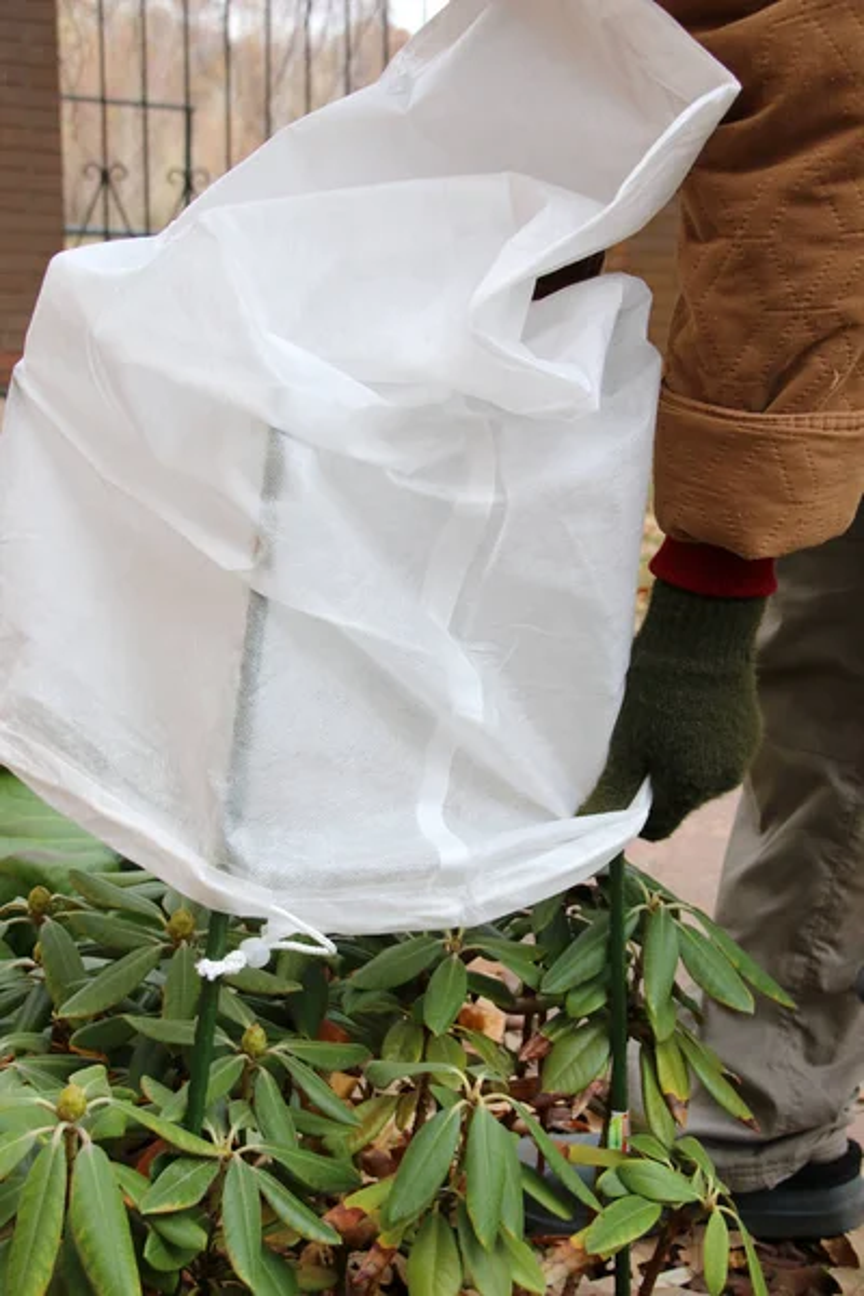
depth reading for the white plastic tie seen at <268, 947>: 5 feet
